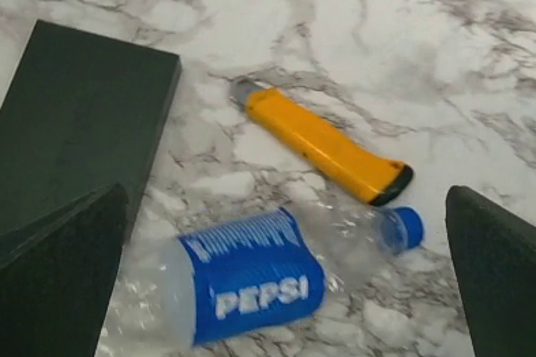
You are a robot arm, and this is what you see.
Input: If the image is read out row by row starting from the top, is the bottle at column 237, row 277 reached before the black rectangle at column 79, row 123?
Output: No
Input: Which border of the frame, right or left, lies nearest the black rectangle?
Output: Left
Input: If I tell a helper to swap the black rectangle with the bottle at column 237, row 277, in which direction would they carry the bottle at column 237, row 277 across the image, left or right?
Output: Left
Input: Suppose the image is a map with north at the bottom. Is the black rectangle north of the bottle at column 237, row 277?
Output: No
